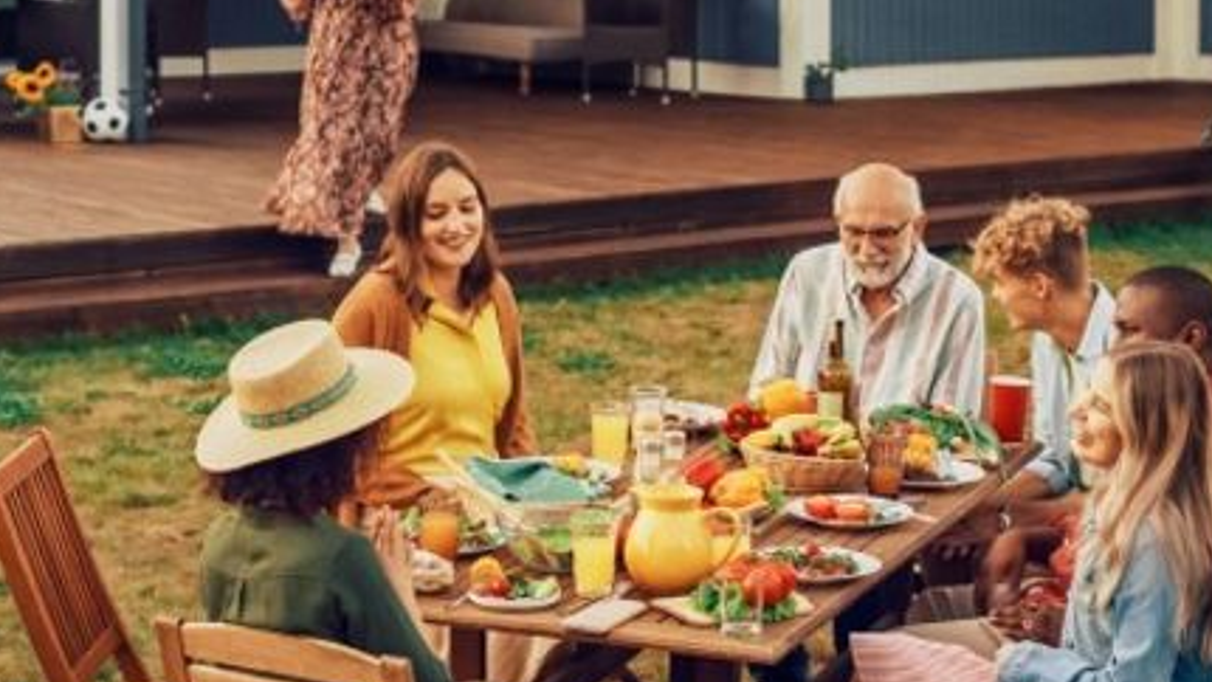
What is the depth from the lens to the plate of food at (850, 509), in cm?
516.4
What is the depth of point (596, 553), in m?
4.785
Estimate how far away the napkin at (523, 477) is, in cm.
519.3
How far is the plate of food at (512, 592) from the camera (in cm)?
478.9
